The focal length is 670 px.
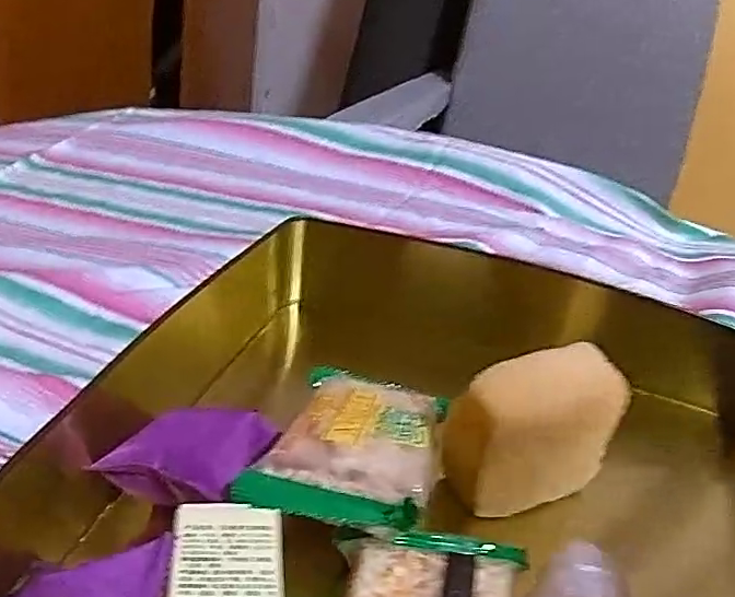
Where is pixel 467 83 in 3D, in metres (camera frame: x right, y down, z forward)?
(0.158, -0.349, 1.032)

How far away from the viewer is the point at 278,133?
58.3 cm

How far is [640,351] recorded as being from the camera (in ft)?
1.051

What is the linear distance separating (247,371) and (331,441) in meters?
0.108

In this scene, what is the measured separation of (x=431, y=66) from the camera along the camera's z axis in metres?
1.125

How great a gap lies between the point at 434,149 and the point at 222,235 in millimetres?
220

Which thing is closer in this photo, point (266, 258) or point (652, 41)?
point (266, 258)

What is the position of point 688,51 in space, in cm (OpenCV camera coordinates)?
(48.0, -39.9, 89.8)

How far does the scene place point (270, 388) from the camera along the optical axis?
29.7 cm

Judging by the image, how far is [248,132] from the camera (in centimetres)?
58.6

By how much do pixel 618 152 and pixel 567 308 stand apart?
2.431 ft

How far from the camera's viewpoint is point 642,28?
36.15 inches

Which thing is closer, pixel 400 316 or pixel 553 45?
pixel 400 316

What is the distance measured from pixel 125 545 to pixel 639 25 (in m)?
1.010

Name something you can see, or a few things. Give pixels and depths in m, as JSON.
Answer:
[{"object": "green-edged pack", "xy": [358, 444], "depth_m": 0.211}, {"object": "gold tin", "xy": [587, 291], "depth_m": 0.319}, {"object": "tan cake", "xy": [538, 444], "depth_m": 0.225}]

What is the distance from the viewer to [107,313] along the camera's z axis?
1.097 ft

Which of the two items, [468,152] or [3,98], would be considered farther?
[3,98]

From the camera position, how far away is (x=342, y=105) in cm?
121.9
